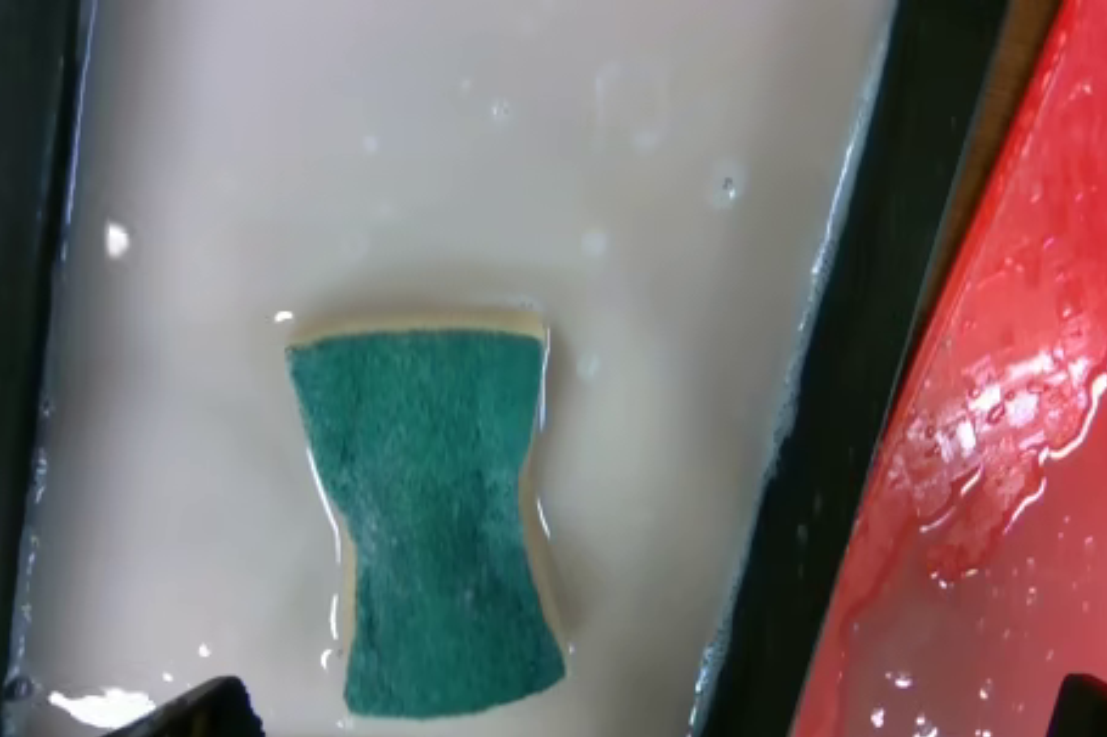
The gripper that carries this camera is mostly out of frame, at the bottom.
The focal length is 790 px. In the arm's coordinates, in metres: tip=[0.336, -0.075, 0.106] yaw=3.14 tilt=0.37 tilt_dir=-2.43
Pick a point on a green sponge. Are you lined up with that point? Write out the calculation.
Green sponge: at (434, 526)
Spot straight below the gripper: (532, 480)
Gap right in the image ≈ -0.025 m
Gap up in the image ≈ -0.004 m
Image right, in the arm's axes = (cos(yaw), sin(yaw)) = (cos(3.14), sin(3.14)) = (-1.000, 0.002)
Image up, in the arm's axes = (-sin(yaw), cos(yaw)) = (-0.002, -1.000)
Move = gap right × image right + gap up × image up = -0.025 × (-1.000, 0.002) + (-0.004) × (-0.002, -1.000) = (0.025, 0.004) m
Target = tip + move = (0.336, -0.075) + (0.025, 0.004) = (0.361, -0.071) m
Length of the move = √(0.025² + 0.004²) = 0.025 m
Lined up (within 0.02 m)? 0.025 ≥ 0.02, so no
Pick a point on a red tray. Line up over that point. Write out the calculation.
Red tray: at (1093, 487)
Spot straight below the gripper: (532, 480)
Gap right in the image ≈ 0.181 m
Gap up in the image ≈ -0.016 m
Image right, in the arm's axes = (cos(yaw), sin(yaw)) = (cos(3.14), sin(3.14)) = (-1.000, 0.002)
Image up, in the arm's axes = (-sin(yaw), cos(yaw)) = (-0.002, -1.000)
Move = gap right × image right + gap up × image up = 0.181 × (-1.000, 0.002) + (-0.016) × (-0.002, -1.000) = (-0.181, 0.016) m
Target = tip + move = (0.336, -0.075) + (-0.181, 0.016) = (0.155, -0.059) m
Length of the move = √((-0.181)² + 0.016²) = 0.182 m
Lined up before the move (within 0.02 m)? 0.182 ≥ 0.02, so no
